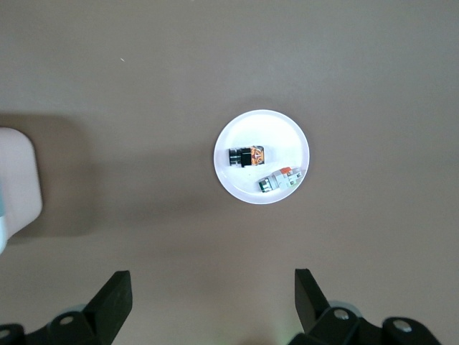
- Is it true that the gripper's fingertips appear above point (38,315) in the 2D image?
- yes
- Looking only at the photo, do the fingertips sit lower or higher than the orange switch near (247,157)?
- lower
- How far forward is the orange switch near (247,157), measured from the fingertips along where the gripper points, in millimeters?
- about 375 millimeters
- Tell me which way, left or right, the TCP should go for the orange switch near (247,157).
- right
